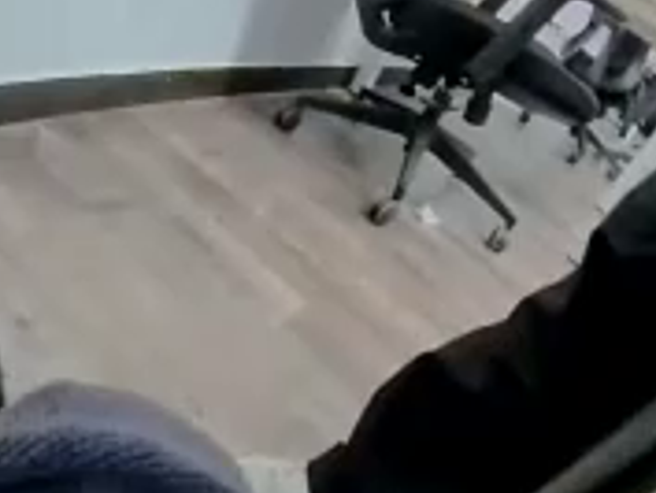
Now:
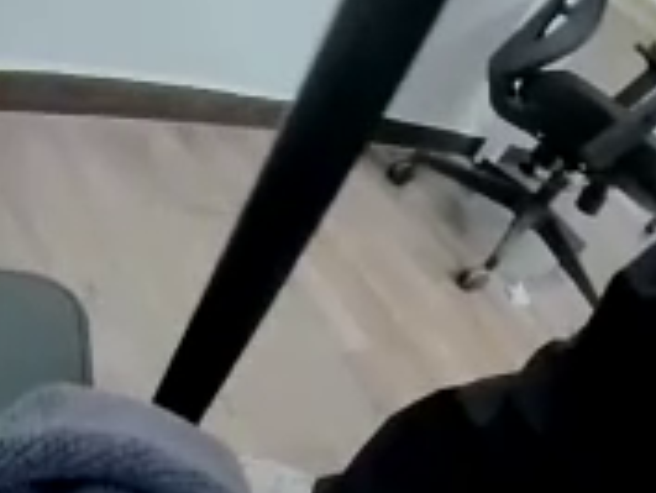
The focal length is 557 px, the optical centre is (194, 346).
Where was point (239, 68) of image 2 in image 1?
[110, 48]
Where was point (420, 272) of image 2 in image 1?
[333, 218]
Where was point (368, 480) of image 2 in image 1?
[370, 458]
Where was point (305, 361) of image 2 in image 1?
[252, 339]
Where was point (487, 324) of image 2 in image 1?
[412, 258]
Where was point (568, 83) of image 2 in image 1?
[440, 3]
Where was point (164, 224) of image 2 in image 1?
[75, 230]
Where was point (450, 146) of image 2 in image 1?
[326, 81]
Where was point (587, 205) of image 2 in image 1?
[473, 116]
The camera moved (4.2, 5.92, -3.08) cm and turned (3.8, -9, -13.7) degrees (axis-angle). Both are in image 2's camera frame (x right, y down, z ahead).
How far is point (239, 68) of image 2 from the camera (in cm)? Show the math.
Same point in image 1: (110, 48)
Lens distortion: too large to triangulate
Depth: about 117.2 cm
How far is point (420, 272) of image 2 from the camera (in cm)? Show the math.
Same point in image 1: (333, 218)
Lens distortion: too large to triangulate
Depth: about 117.1 cm
